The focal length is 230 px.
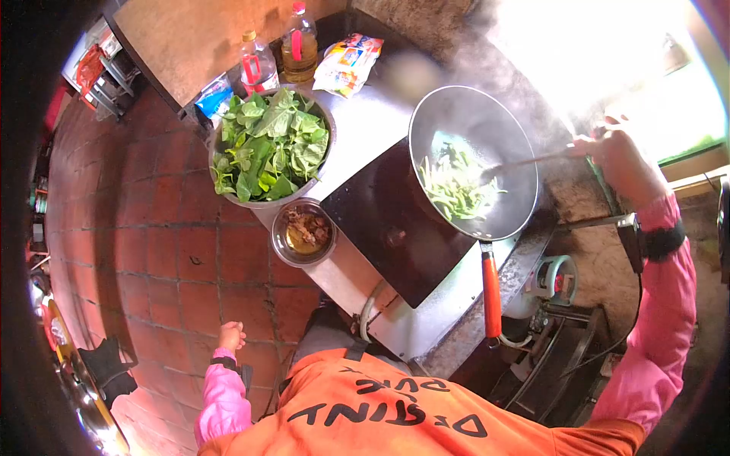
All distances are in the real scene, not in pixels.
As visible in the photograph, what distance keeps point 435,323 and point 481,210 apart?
368mm

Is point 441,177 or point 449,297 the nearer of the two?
point 441,177

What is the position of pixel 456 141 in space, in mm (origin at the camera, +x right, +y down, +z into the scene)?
(181, -219, 524)

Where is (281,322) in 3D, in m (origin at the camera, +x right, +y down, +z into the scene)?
(-0.577, 0.524, 1.171)

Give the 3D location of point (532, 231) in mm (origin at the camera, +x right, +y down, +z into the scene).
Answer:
(531, 5, 702)

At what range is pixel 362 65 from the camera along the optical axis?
0.510 metres

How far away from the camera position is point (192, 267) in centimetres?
113.5

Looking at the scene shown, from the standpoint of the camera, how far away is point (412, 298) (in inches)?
21.69

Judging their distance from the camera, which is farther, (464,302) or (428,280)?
(464,302)

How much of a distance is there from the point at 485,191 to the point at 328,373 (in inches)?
19.37

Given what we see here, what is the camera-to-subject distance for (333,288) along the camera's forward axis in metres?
0.591

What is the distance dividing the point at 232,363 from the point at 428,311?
1.795 ft

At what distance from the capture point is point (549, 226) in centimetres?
67.4

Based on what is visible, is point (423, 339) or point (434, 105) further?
point (423, 339)

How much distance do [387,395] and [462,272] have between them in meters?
0.535

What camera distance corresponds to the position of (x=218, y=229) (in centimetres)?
115.9

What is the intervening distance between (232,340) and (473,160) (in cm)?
73.1

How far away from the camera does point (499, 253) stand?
768 mm

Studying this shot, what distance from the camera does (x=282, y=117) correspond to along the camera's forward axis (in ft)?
1.574

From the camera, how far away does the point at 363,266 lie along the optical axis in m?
0.613

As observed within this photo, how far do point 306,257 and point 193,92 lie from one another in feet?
1.924
